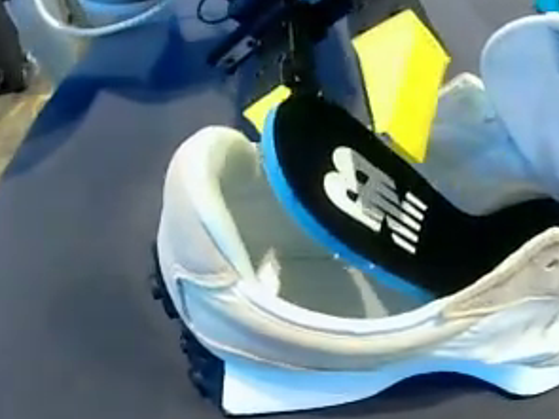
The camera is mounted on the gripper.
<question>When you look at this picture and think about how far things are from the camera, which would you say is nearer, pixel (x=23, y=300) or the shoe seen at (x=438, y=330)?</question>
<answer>the shoe seen at (x=438, y=330)</answer>
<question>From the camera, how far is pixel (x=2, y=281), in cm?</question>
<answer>23.4 cm</answer>
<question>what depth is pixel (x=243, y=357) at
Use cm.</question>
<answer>12.5 cm</answer>
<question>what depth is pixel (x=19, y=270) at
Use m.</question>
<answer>0.238 m</answer>
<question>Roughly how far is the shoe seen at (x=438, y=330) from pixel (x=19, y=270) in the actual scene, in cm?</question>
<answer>26.6 cm</answer>
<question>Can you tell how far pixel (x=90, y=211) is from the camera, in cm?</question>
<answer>26.3 cm</answer>
